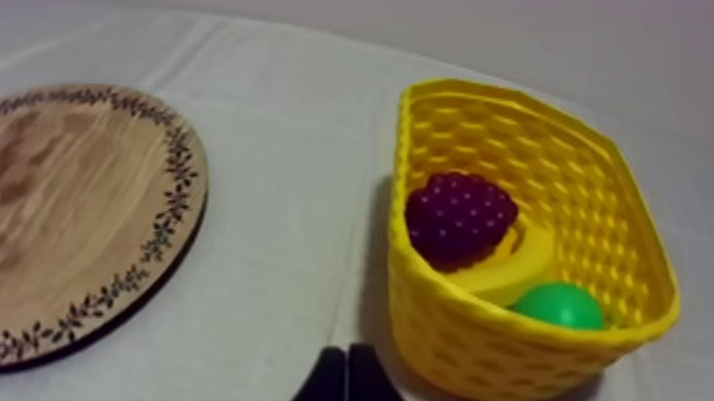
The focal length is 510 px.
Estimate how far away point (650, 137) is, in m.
0.614
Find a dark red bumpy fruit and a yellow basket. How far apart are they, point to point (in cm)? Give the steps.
Dark red bumpy fruit: pixel (460, 213), depth ≈ 35.0 cm
Yellow basket: pixel (496, 357), depth ≈ 24.4 cm
Difference in the image plane ≈ 7.8 cm
Depth difference = 35.0 - 24.4 = 10.6 cm
Straight-line distance = √(difference in the image plane² + depth difference²) = √(7.8² + 10.6²) = 13.2 cm
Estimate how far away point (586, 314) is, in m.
0.291
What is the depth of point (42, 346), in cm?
25.1
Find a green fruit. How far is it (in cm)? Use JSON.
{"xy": [558, 302], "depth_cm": 29.9}
